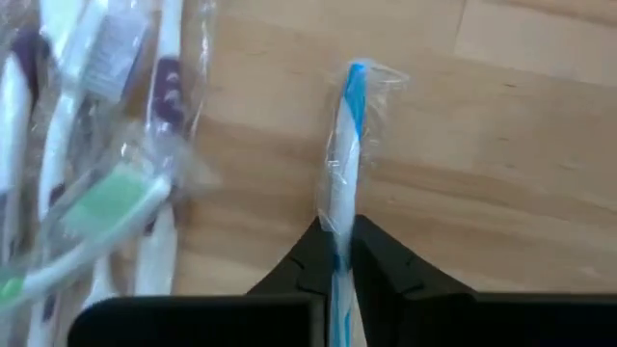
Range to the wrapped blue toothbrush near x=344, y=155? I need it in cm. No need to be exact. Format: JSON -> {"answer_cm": 10}
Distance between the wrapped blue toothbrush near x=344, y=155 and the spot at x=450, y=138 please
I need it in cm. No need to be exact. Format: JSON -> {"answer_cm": 4}
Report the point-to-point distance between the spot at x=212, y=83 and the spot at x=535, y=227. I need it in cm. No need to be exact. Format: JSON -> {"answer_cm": 12}
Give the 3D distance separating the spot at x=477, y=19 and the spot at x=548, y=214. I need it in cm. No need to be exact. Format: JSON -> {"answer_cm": 7}
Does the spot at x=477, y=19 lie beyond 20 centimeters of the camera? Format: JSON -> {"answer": false}
